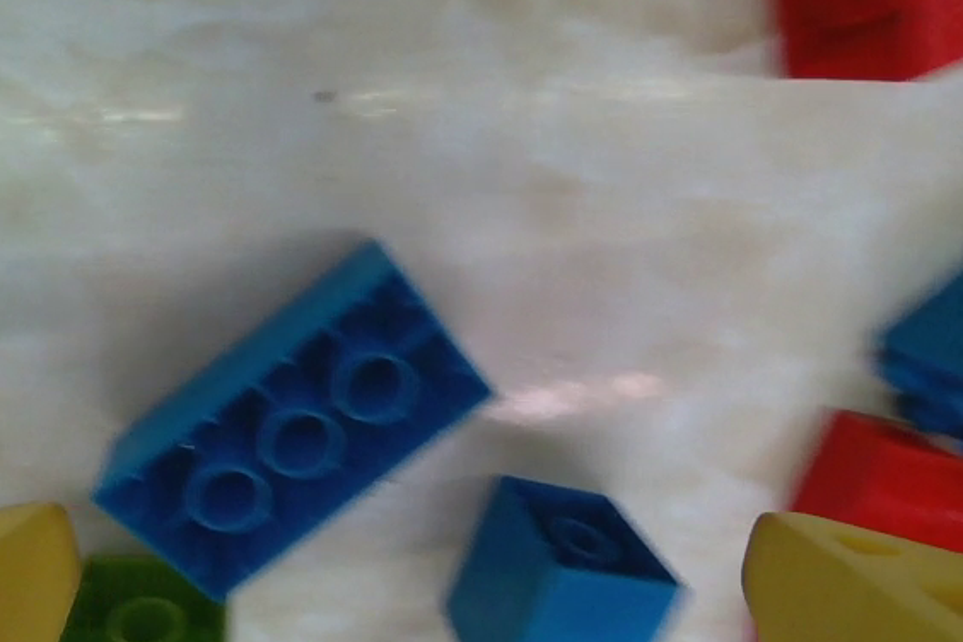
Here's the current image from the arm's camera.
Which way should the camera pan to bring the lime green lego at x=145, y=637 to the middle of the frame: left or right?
left

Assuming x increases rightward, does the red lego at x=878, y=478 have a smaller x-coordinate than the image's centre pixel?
no

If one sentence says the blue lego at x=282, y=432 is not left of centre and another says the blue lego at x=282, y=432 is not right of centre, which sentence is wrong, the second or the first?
the first

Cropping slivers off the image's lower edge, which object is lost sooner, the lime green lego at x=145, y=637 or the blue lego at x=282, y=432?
the lime green lego

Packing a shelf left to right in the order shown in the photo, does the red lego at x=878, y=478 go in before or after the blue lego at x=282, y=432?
after

